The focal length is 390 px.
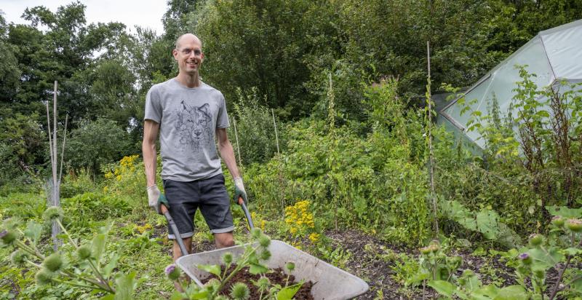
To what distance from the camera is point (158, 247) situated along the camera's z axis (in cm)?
394

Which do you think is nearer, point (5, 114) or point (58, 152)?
point (58, 152)

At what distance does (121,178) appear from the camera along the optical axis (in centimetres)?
656

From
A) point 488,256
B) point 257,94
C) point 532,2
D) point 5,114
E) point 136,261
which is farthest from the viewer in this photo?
point 5,114

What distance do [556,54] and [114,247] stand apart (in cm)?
611

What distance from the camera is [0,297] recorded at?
2.42m

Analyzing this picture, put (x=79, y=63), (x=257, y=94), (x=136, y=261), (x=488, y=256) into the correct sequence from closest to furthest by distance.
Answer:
(x=488, y=256), (x=136, y=261), (x=257, y=94), (x=79, y=63)

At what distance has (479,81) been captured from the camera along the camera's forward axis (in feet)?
20.5

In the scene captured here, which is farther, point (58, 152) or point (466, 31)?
point (58, 152)

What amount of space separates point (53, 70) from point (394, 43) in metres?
21.2

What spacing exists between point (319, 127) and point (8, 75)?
17.6 meters

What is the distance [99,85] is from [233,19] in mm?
12799

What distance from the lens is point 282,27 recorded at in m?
9.64

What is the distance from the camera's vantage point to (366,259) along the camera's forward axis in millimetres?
3098

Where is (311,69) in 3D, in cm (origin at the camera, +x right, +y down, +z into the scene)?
(46, -179, 873)

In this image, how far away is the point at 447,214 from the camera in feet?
10.6

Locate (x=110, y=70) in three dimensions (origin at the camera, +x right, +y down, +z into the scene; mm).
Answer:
(-9084, -4003, 19750)

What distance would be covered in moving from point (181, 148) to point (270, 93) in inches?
310

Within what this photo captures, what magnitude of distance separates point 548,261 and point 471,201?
2647mm

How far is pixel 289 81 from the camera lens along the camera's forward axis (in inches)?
395

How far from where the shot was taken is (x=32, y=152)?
1534 centimetres

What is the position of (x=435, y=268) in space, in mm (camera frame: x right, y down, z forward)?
(454, 372, 1235)

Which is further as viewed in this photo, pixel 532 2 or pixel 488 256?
pixel 532 2
